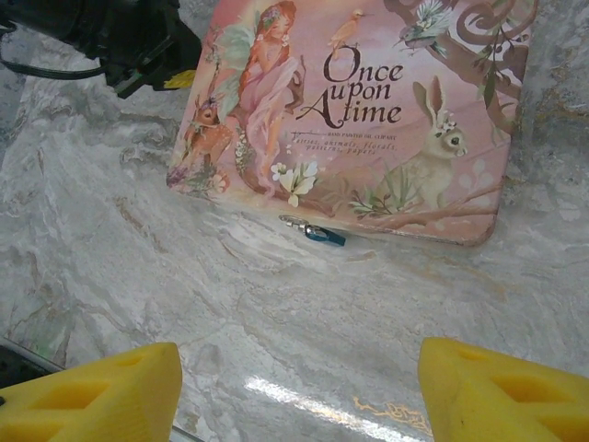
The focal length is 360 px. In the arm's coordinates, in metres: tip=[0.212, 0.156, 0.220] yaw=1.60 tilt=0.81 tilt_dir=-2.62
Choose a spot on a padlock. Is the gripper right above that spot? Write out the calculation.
Padlock: pixel (322, 234)
Going straight down, the gripper lands at: (421, 326)
Offset right in the picture ≈ -0.066 m
Offset up in the picture ≈ 0.073 m
Picture right, in the arm's axes = (cos(yaw), sin(yaw)) = (cos(1.60), sin(1.60)) = (-0.029, 1.000)
Picture up, in the arm's axes = (-sin(yaw), cos(yaw)) = (-1.000, -0.029)
Move = offset right × picture right + offset up × picture up = -0.066 × (-0.029, 1.000) + 0.073 × (-1.000, -0.029) = (-0.071, -0.068) m
Target = tip + move = (0.212, 0.156) + (-0.071, -0.068) = (0.141, 0.088) m
Length of the move = √((-0.071)² + (-0.068)²) = 0.098 m
Lined up (within 0.02 m)? 0.098 ≥ 0.02, so no
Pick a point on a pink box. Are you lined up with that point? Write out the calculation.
Pink box: pixel (368, 110)
Going straight down, the gripper lands at: (421, 326)
Offset right in the picture ≈ -0.006 m
Offset up in the picture ≈ 0.137 m
Picture right, in the arm's axes = (cos(yaw), sin(yaw)) = (cos(1.60), sin(1.60)) = (-0.029, 1.000)
Picture up, in the arm's axes = (-sin(yaw), cos(yaw)) = (-1.000, -0.029)
Move = offset right × picture right + offset up × picture up = -0.006 × (-0.029, 1.000) + 0.137 × (-1.000, -0.029) = (-0.137, -0.010) m
Target = tip + move = (0.212, 0.156) + (-0.137, -0.010) = (0.075, 0.146) m
Length of the move = √((-0.137)² + (-0.010)²) = 0.137 m
Lined up (within 0.02 m)? 0.137 ≥ 0.02, so no
